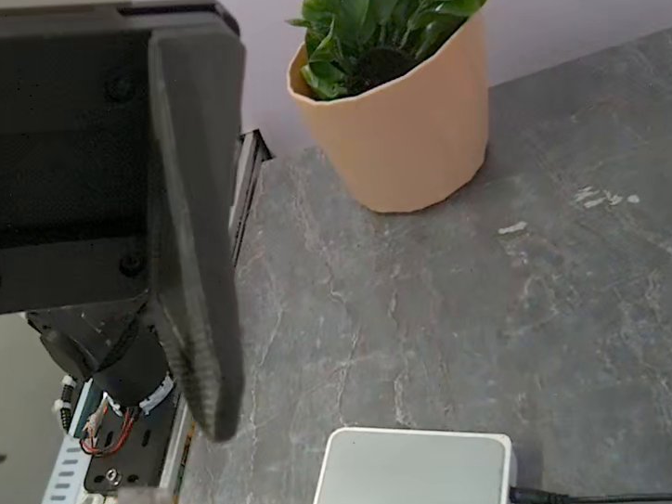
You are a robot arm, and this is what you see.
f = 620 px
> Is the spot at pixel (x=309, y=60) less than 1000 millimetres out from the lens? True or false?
True.
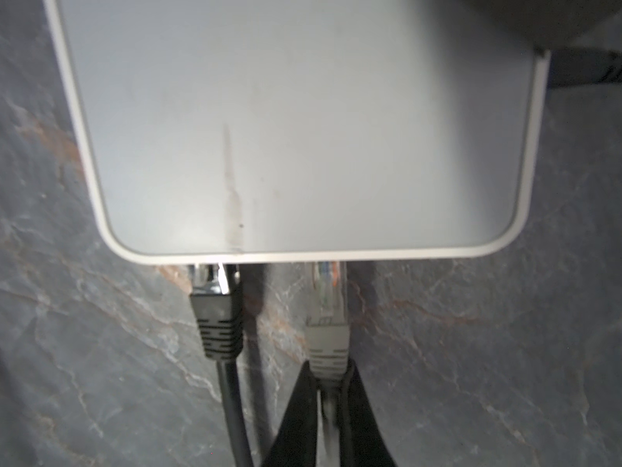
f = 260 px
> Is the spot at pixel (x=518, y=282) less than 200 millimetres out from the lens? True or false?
True.
